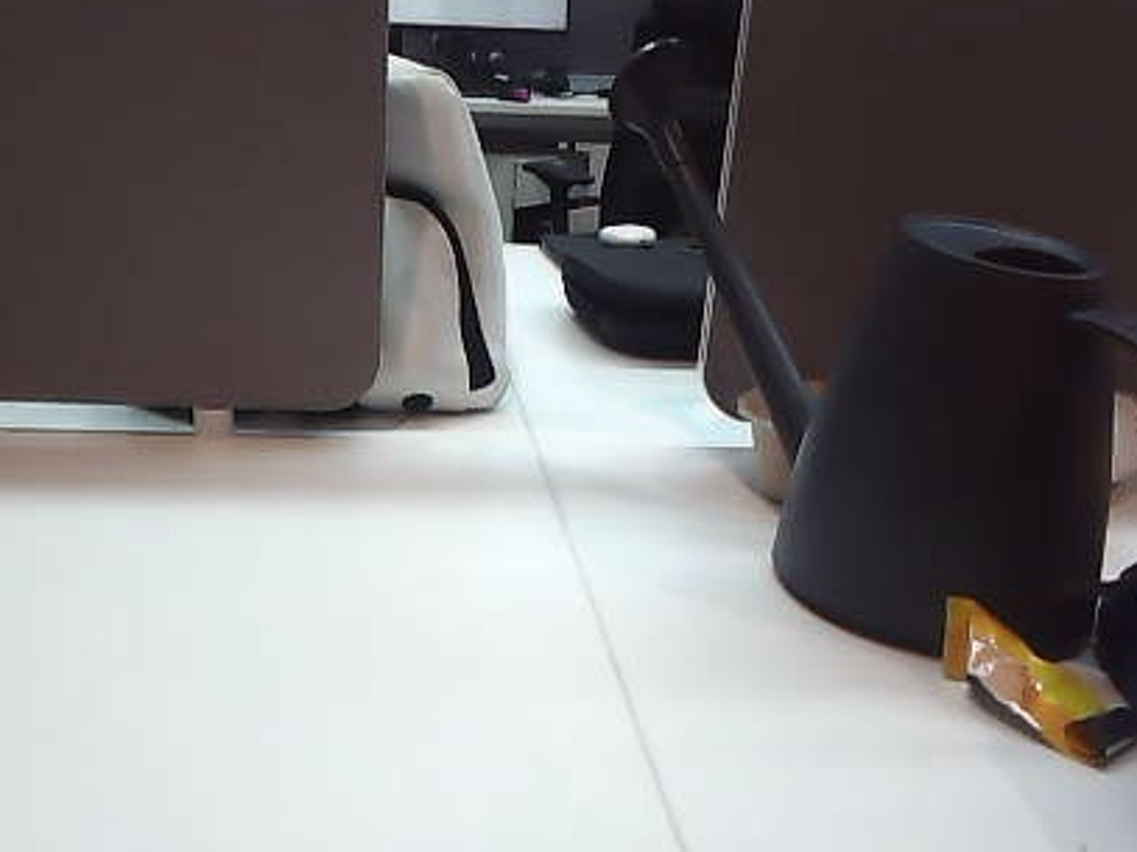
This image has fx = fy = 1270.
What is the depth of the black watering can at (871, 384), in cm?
56.4
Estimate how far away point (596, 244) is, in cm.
110.0
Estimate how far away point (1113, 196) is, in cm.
73.0
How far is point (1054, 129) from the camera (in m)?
0.715
